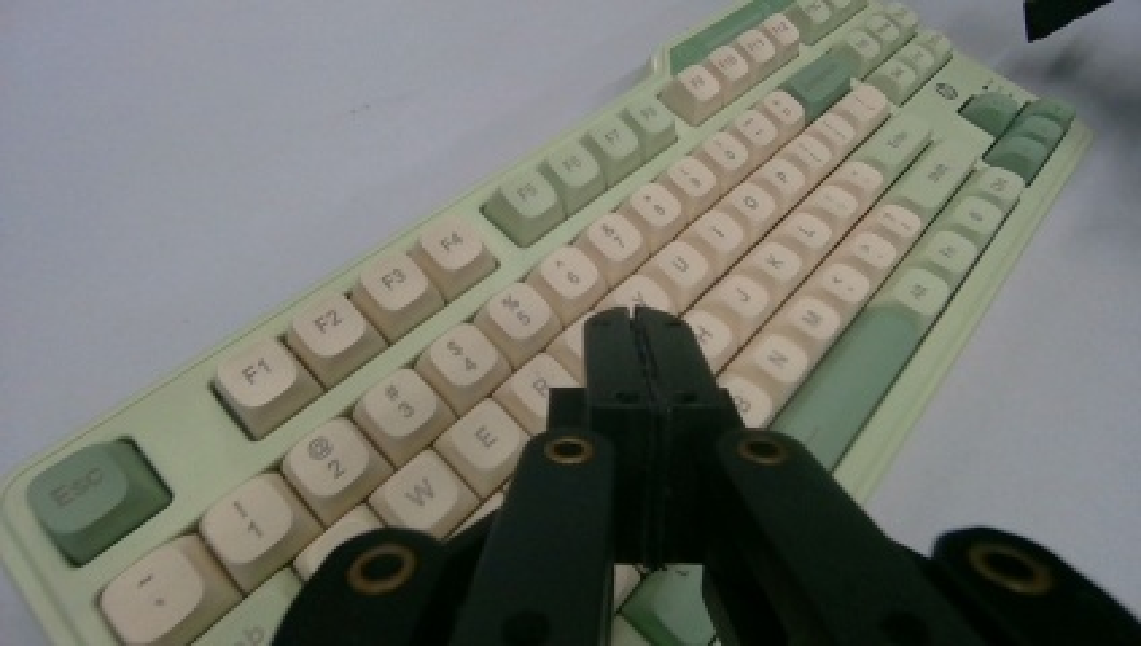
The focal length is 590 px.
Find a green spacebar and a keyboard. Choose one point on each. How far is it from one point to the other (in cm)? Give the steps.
Green spacebar: pixel (824, 413), depth ≈ 15.2 cm
Keyboard: pixel (797, 195), depth ≈ 19.8 cm
Difference in the image plane ≈ 6.8 cm
Depth difference = 19.8 − 15.2 = 4.6 cm
Straight-line distance = √(difference in the image plane² + depth difference²) = √(6.8² + 4.6²) = 8.2 cm
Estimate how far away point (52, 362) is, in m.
0.169
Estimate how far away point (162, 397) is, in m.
0.135
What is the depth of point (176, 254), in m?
0.194
